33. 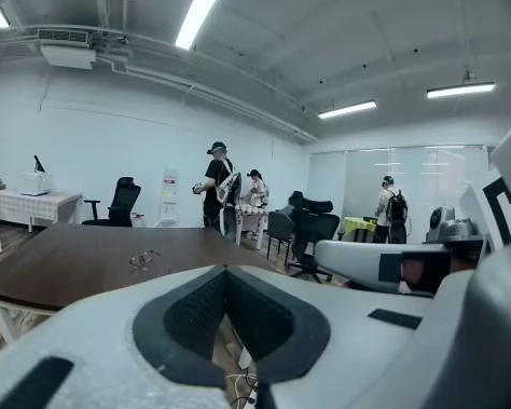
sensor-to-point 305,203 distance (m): 1.71
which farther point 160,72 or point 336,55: point 336,55
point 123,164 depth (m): 2.03
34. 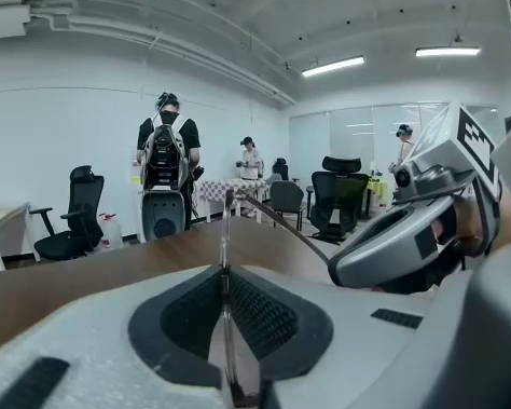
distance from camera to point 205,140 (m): 2.55
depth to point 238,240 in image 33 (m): 2.74
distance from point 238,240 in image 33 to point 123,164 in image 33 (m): 2.31
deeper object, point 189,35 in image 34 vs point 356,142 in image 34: point 356,142 in image 34
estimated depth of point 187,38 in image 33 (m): 1.20
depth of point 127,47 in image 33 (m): 1.25
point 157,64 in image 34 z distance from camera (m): 1.62
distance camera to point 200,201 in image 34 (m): 2.65
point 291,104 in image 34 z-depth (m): 4.07
